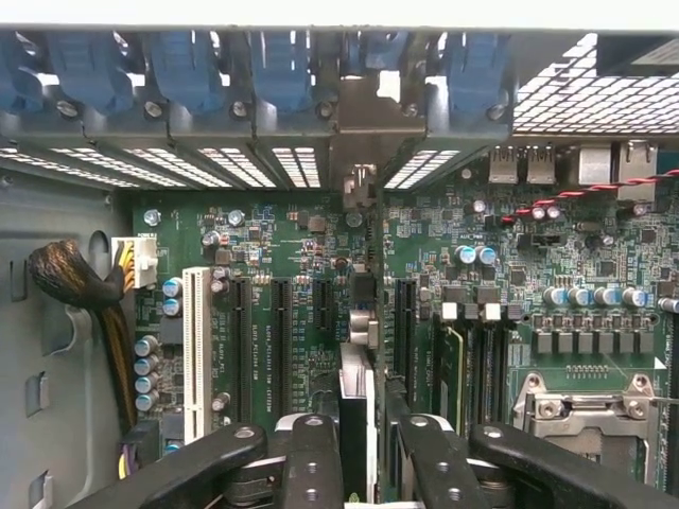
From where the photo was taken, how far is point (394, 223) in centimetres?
20.9

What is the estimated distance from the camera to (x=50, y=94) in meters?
0.096

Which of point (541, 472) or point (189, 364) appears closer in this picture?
point (541, 472)

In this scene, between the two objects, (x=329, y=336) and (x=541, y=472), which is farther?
(x=329, y=336)

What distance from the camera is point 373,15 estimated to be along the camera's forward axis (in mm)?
57

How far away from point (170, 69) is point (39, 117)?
0.038m

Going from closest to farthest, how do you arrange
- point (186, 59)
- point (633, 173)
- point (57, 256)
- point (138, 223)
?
1. point (186, 59)
2. point (57, 256)
3. point (633, 173)
4. point (138, 223)

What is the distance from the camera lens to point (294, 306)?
0.210 meters

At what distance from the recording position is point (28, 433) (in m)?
0.148

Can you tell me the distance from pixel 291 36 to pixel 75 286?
0.114 meters

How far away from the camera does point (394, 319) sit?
8.26 inches

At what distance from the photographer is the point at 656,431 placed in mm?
213

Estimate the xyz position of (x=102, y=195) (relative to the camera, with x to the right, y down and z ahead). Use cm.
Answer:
(-11.0, -3.0, 19.3)

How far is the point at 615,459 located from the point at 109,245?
0.276m

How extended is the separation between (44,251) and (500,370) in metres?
0.204

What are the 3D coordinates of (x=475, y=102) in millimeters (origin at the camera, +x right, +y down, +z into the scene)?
(31, -35, 93)

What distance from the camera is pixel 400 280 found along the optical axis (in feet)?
0.675

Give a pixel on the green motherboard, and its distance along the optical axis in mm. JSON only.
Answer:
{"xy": [288, 309], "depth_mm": 209}
